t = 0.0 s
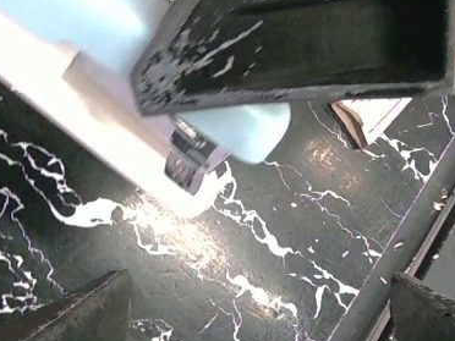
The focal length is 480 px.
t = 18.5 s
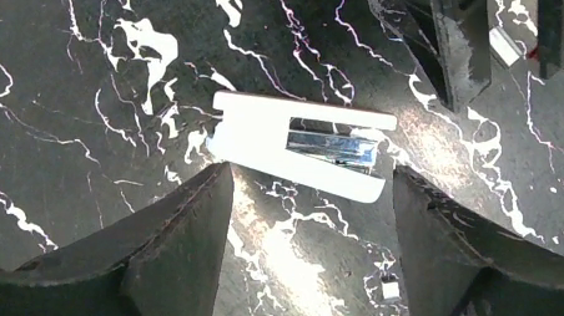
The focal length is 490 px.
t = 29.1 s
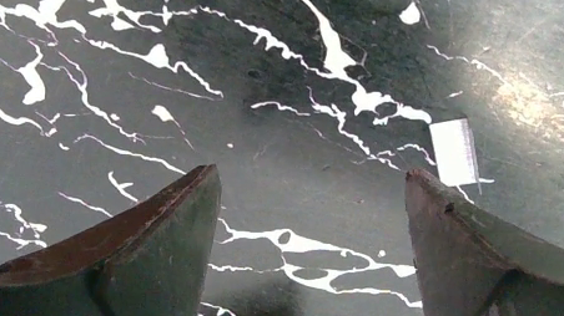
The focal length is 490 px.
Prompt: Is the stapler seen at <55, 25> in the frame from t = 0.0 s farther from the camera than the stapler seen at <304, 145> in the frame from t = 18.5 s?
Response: No.

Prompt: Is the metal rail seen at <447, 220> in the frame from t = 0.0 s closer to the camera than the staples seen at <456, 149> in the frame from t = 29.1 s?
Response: No.

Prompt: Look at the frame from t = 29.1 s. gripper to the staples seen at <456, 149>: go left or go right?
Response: right

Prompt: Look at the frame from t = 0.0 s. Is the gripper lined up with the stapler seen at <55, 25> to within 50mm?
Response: No.

